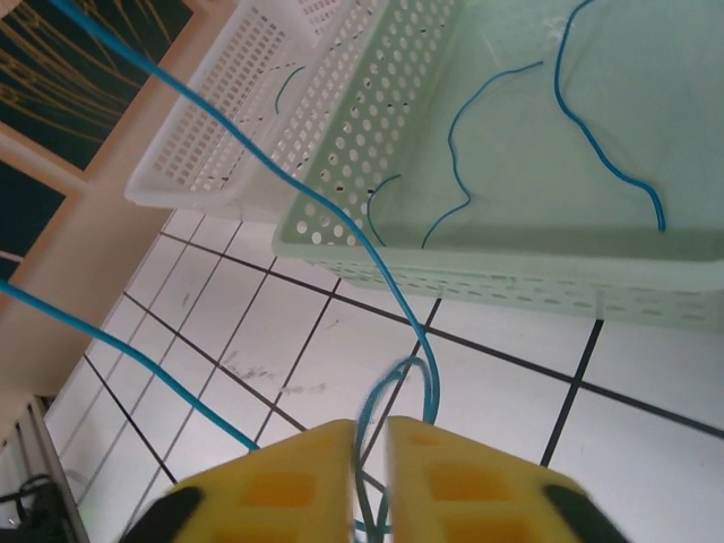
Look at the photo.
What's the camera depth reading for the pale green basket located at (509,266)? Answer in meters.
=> 0.185
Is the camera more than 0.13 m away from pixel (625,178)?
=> Yes
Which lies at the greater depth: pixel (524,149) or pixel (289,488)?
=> pixel (524,149)
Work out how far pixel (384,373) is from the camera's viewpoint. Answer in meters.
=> 0.301
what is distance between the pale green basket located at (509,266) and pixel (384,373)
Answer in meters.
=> 0.143
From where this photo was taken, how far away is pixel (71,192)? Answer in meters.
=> 0.639
